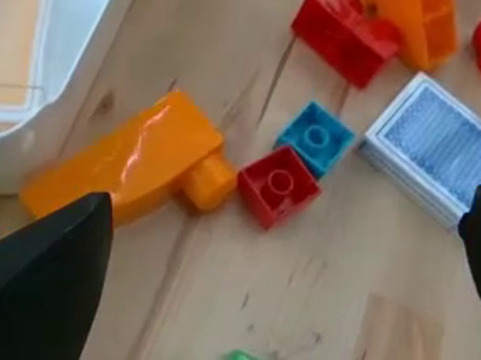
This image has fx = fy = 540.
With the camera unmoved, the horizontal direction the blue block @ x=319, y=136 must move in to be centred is left.
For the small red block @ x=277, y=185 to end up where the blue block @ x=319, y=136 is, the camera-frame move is 2.4 centimetres to the right, 2.5 centimetres up and 1.5 centimetres forward.
